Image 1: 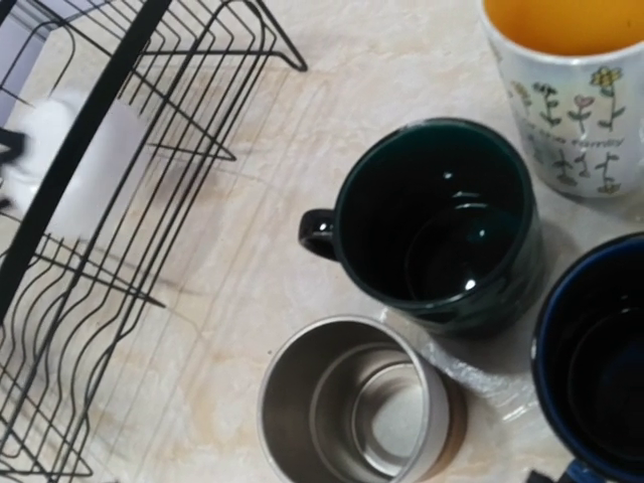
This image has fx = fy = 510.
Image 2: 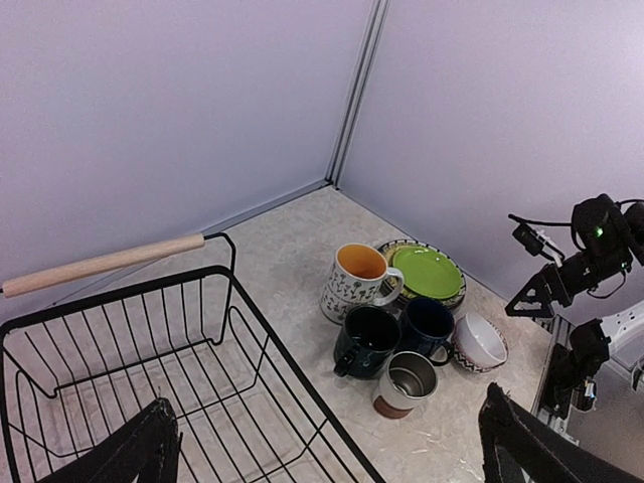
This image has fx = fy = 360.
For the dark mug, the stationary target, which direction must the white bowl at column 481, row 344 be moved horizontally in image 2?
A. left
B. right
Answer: A
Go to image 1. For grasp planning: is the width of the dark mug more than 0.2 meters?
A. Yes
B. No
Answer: B
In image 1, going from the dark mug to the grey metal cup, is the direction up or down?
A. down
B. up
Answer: A
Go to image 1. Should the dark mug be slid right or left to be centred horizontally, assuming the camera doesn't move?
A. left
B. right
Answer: A
